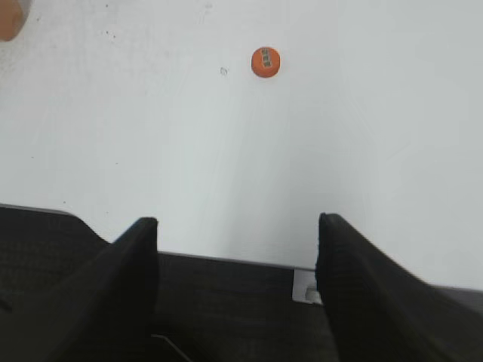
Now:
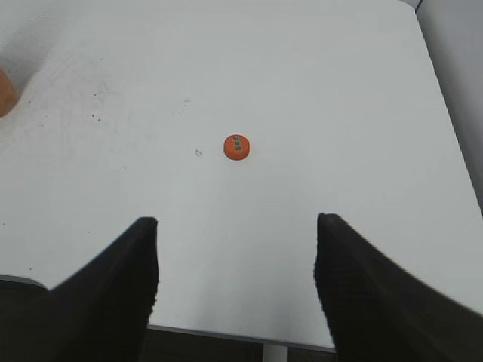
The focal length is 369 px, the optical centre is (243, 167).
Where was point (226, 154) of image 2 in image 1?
[253, 71]
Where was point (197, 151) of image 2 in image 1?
[222, 68]
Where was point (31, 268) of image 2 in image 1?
[65, 200]
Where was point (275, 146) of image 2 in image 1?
[309, 59]
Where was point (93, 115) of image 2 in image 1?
[107, 32]
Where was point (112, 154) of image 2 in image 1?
[131, 76]
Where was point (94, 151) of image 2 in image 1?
[112, 74]
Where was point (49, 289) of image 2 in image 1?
[85, 220]
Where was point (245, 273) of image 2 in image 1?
[277, 202]
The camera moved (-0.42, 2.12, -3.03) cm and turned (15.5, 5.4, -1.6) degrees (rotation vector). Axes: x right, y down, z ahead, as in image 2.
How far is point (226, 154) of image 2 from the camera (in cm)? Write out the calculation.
In image 1: (253, 71)
Lens distortion: small
Corrected for the turn = (253, 71) rotated by (-15.5, -5.4, 1.6) degrees = (219, 173)
Shift in y = 173 - 154 = 19 px
Pixels from centre = 173 - 167 = 6 px
Depth = (focal length · move down - pixels from centre · move ahead) / shift = (369 · 2.12 - 6 · (-3.03)) / 19 = (782.28 - (-18.18)) / 19 = 800.46 / 19 = 42.1 cm
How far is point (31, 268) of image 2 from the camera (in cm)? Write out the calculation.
In image 1: (65, 200)
Lens distortion: small
Corrected for the turn = (65, 200) rotated by (-15.5, -5.4, 1.6) degrees = (4, 304)
Shift in y = 304 - 268 = 36 px
Pixels from centre = 304 - 167 = 137 px
Depth = (focal length · move down - pixels from centre · move ahead) / shift = (369 · 2.12 - 137 · (-3.03)) / 36 = (782.28 - (-415.11)) / 36 = 1197.39 / 36 = 33.3 cm
